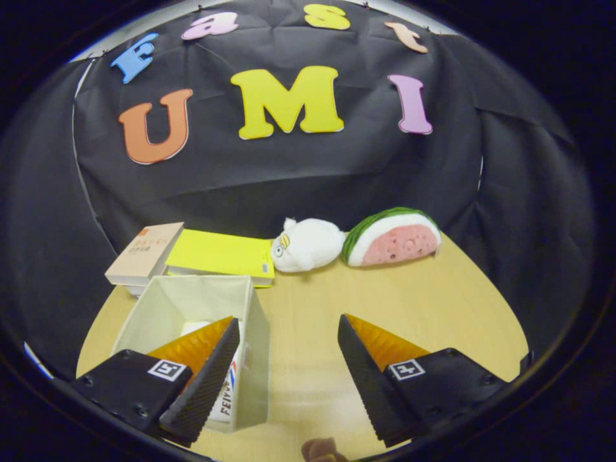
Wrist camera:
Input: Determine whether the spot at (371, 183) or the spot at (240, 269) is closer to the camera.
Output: the spot at (240, 269)
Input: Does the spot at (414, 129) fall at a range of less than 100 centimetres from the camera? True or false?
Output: true
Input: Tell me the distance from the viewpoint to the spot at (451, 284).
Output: 43.0 centimetres
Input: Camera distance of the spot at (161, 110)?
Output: 46.2 centimetres
